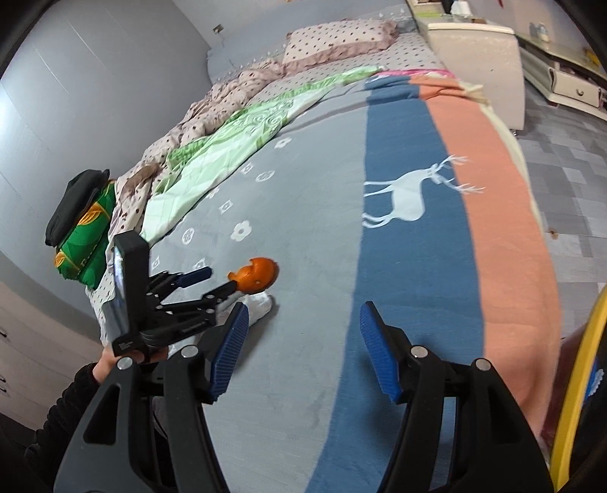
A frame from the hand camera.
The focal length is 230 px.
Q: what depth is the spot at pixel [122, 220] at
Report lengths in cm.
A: That's 77.9 cm.
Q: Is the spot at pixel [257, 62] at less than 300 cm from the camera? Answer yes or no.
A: Yes
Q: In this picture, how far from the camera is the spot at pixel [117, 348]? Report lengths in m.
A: I'd estimate 0.154 m.
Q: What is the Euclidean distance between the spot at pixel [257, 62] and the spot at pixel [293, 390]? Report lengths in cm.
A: My estimate is 226.8 cm.
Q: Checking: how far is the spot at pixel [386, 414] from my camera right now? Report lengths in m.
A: 0.153 m, roughly.
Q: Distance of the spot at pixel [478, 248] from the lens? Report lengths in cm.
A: The depth is 19.1 cm.
